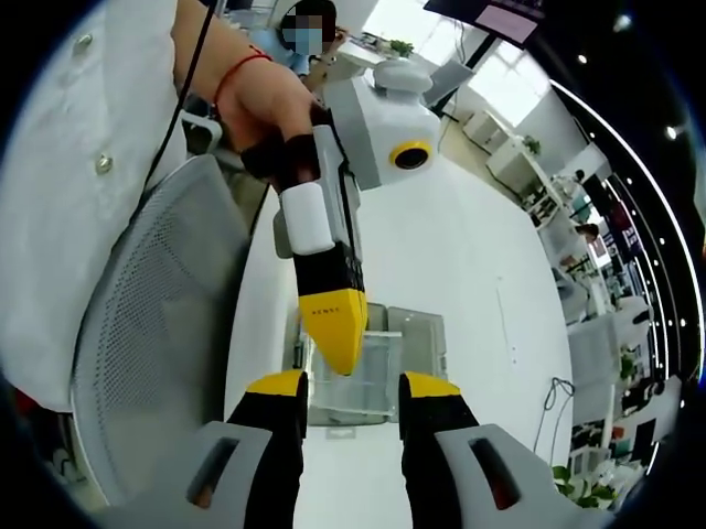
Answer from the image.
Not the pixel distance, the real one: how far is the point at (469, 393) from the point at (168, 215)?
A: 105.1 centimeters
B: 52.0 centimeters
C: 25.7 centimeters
B: 52.0 centimeters

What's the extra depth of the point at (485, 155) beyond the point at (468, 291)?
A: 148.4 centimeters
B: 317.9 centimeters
B: 317.9 centimeters

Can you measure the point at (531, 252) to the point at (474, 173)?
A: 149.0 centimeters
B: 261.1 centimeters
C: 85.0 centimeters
B: 261.1 centimeters

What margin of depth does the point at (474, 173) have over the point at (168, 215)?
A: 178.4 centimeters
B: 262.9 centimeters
B: 262.9 centimeters

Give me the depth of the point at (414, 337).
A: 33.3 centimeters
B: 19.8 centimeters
A: 33.3 centimeters

